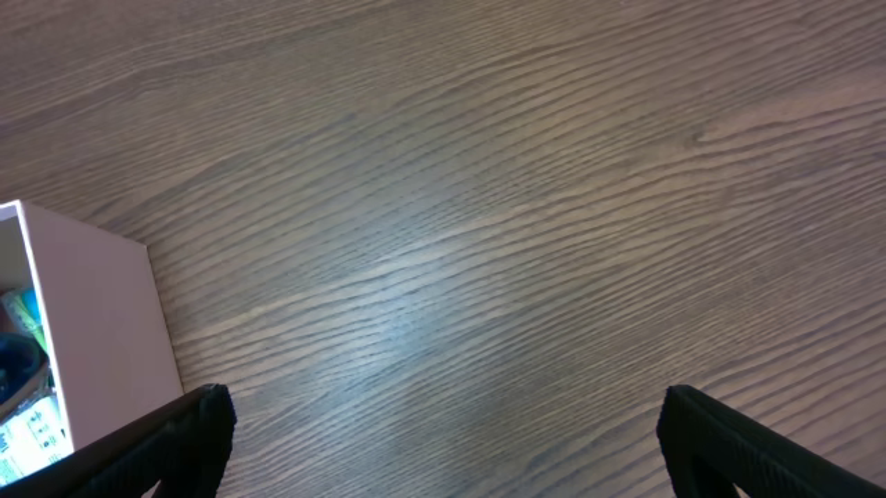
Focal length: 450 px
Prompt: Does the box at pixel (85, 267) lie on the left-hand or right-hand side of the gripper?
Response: Left

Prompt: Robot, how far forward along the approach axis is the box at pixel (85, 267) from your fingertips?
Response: 15.5 cm

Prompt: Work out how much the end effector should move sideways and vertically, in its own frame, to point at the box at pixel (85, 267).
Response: Left by 20.5 cm; down by 4.6 cm

